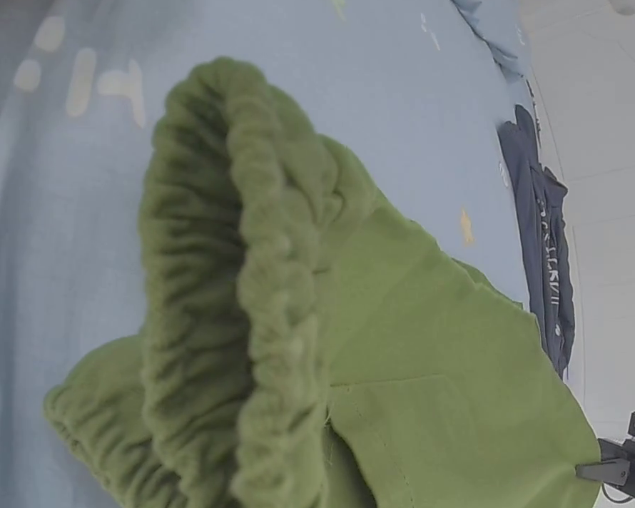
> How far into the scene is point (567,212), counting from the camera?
943 millimeters.
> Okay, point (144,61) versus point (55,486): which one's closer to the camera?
Point (55,486).
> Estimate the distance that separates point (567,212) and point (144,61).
1109 millimeters.
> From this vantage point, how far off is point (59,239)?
92 millimeters.
